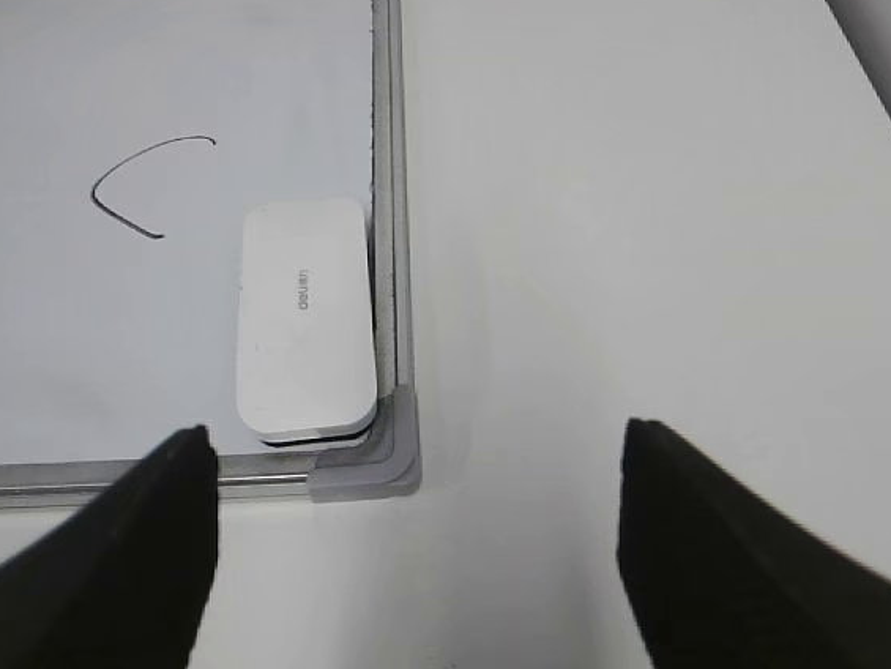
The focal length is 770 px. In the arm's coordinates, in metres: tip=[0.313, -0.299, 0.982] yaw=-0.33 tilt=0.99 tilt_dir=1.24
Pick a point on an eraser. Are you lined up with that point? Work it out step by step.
Eraser: pixel (303, 316)
Going straight down, the gripper lands at: (413, 661)
Offset right in the picture ~ -0.049 m
Offset up in the picture ~ 0.149 m
Picture right, in the arm's axes = (cos(yaw), sin(yaw)) = (cos(-0.33), sin(-0.33)) = (0.946, -0.324)
Picture up, in the arm's axes = (-sin(yaw), cos(yaw)) = (0.324, 0.946)
Move = offset right * picture right + offset up * picture up = -0.049 * (0.946, -0.324) + 0.149 * (0.324, 0.946) = (0.002, 0.157) m
New position = tip + move = (0.313, -0.299) + (0.002, 0.157) = (0.315, -0.142) m
Distance to move = sqrt(0.002**2 + 0.157**2) = 0.157 m
Lined up (within 0.02 m)? 0.157 >= 0.02, so no
